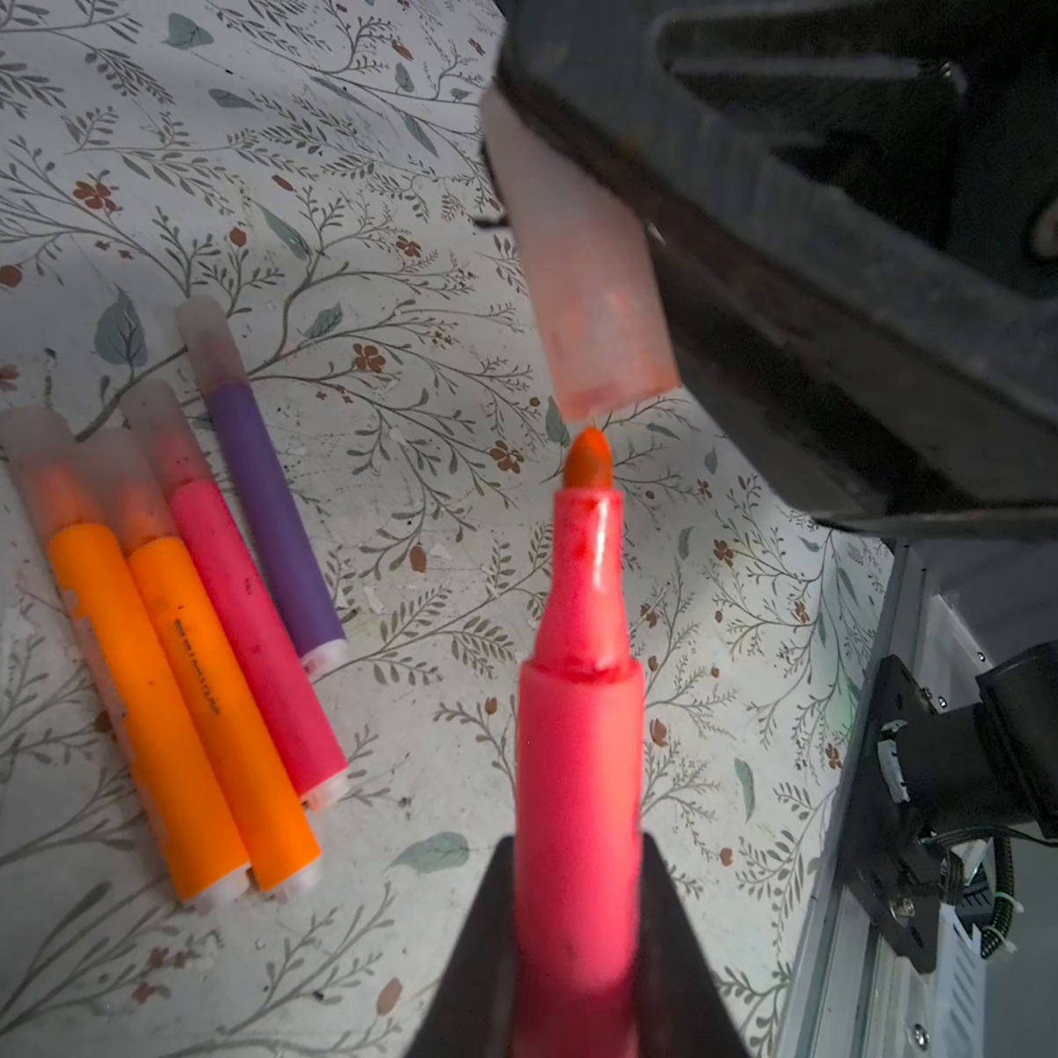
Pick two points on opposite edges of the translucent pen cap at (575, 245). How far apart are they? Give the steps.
Real size ≈ 1.4 cm
Opposite edges: (521, 260), (642, 227)
Size in the image = √((642 − 521)² + (260 − 227)²) = 125 px
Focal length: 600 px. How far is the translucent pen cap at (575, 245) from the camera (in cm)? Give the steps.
Distance from the camera = focal length × real size / size in the image = 600 × 1.4 / 125 = 6.7 cm
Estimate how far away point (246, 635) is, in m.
0.171
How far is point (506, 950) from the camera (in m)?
0.066
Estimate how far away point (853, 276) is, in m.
0.061
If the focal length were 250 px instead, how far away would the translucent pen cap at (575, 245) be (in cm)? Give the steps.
Distance from the camera = focal length × real size / size in the image = 250 × 1.4 / 125 = 2.8 cm
